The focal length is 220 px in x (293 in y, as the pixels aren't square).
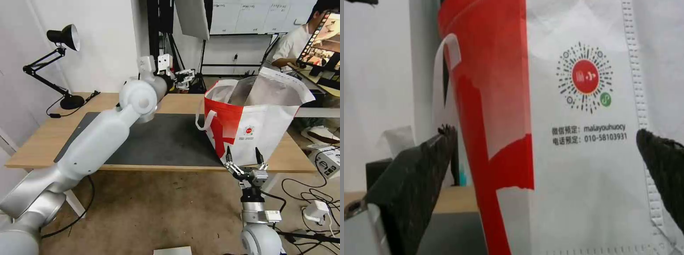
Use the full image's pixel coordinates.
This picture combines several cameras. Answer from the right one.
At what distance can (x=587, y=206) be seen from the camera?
16.3 cm

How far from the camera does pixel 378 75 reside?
0.88 m

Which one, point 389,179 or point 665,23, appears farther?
point 665,23

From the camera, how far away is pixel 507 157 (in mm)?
182

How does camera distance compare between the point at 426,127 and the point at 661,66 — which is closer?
the point at 661,66

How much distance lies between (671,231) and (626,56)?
0.368ft

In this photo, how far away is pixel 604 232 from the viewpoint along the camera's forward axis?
161mm

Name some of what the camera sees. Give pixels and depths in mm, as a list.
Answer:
- round red logo [584,76]: 174 mm

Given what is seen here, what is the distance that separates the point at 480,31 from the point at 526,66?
0.196ft

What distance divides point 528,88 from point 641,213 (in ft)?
0.38

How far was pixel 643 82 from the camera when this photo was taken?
172mm

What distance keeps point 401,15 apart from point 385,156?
0.42 meters

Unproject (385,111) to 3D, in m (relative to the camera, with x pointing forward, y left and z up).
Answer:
(0.877, 0.502, 0.047)

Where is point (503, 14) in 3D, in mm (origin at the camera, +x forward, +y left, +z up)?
(192, 9, 75)

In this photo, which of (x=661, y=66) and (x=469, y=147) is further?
(x=469, y=147)

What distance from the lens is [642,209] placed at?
0.16 metres

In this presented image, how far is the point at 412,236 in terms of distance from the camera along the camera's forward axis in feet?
0.27

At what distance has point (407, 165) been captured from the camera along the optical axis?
8.5 centimetres
